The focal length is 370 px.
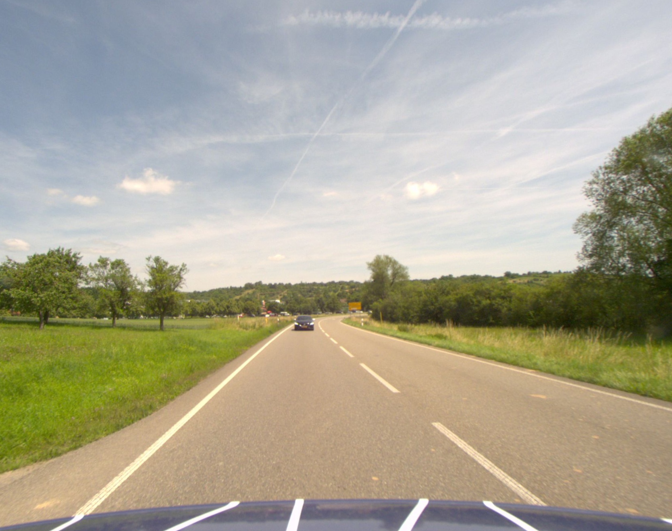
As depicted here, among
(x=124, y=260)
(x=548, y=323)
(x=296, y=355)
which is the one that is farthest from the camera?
(x=548, y=323)

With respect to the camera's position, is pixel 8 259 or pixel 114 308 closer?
pixel 8 259

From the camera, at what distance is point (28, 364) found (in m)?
8.79

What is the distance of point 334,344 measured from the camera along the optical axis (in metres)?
20.0

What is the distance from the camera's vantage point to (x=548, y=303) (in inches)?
1649

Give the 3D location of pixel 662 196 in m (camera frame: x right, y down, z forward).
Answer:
(21.53, -4.29, 27.73)

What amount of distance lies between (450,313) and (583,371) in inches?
1639

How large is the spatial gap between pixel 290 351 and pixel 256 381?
280 inches

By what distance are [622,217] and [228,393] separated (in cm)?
3596

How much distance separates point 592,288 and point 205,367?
32459 mm

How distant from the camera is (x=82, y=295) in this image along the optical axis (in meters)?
32.0

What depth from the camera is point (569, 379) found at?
8576 millimetres

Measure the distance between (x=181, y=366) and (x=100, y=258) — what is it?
84.3ft

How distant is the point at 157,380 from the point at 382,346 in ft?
38.7

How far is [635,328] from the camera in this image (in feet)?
107

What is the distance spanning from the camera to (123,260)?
32153 mm

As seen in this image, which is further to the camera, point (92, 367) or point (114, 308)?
point (114, 308)

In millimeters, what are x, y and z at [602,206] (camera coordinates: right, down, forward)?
(19538, -4098, 30427)

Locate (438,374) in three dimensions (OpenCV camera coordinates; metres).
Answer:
(2.69, 2.94, 9.79)

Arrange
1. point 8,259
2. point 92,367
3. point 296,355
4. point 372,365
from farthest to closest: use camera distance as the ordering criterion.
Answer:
point 8,259
point 296,355
point 372,365
point 92,367

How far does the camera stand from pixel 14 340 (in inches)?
508

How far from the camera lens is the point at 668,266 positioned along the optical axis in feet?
88.7
